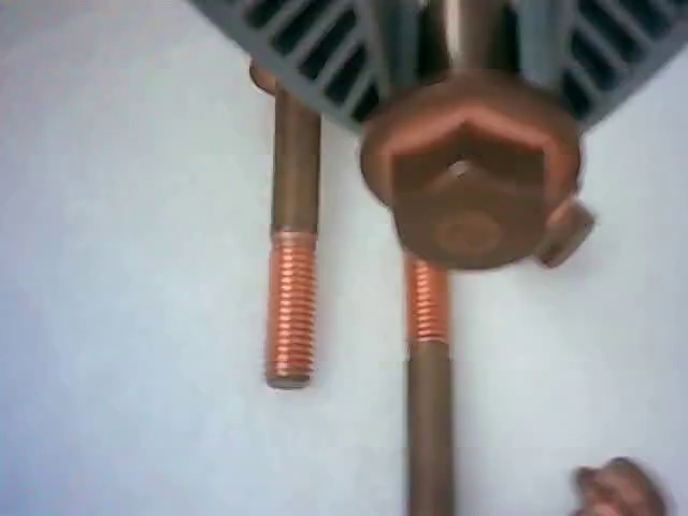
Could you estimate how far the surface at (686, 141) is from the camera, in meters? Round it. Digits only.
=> 0.19
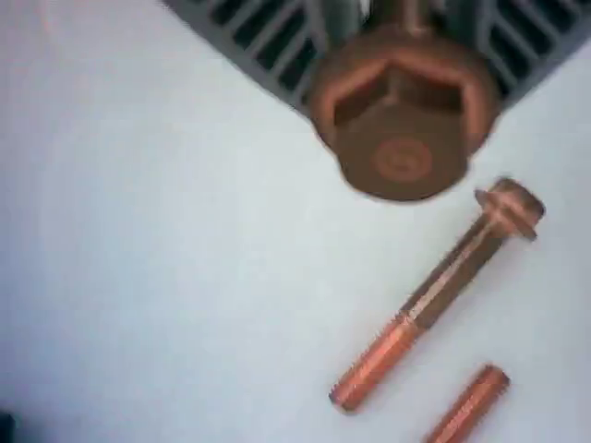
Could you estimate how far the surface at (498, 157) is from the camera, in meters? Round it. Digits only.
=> 0.24
